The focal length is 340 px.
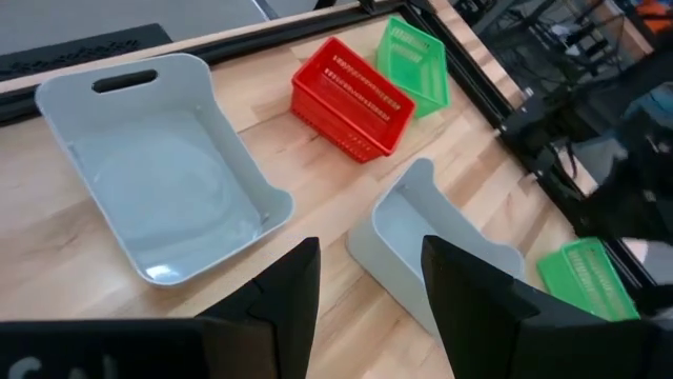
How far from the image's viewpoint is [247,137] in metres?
0.41

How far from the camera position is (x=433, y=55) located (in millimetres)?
600

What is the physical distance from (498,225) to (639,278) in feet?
1.18

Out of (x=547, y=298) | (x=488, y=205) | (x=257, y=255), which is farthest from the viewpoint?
(x=488, y=205)

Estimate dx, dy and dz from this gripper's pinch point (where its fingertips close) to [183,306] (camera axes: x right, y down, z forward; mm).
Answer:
(-155, 86, 204)

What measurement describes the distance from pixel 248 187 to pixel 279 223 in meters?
0.07

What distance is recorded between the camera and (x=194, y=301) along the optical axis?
12.59 inches

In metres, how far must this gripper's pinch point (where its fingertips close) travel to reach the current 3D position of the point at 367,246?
0.27

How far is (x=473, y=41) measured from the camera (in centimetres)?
77.9

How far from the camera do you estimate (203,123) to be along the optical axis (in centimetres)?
38.4

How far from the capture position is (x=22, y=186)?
0.968 feet

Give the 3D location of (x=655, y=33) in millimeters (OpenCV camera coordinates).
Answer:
(1412, -715, 1511)

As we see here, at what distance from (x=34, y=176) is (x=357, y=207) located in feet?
1.09

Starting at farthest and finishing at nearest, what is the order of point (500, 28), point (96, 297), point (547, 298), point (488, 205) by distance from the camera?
point (500, 28)
point (488, 205)
point (96, 297)
point (547, 298)

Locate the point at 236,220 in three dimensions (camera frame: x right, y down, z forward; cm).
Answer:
(-11.1, 2.9, 36.5)

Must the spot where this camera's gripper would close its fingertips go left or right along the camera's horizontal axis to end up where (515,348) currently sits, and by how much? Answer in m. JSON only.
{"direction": "right", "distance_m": 0.020}

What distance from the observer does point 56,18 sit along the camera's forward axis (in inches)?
45.39

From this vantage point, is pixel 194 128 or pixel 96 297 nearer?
pixel 96 297

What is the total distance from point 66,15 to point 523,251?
5.142ft

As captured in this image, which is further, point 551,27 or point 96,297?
point 551,27

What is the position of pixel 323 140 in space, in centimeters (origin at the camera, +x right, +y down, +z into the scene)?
(-2.2, -7.2, 46.6)

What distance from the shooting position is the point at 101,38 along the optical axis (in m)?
0.66

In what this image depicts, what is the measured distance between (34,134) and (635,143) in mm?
613

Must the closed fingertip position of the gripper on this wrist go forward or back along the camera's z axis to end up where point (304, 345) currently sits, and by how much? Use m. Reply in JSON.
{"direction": "back", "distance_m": 0.027}

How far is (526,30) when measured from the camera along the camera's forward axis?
9.391 feet

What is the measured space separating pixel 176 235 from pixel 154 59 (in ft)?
0.54

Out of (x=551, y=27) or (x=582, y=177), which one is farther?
(x=551, y=27)
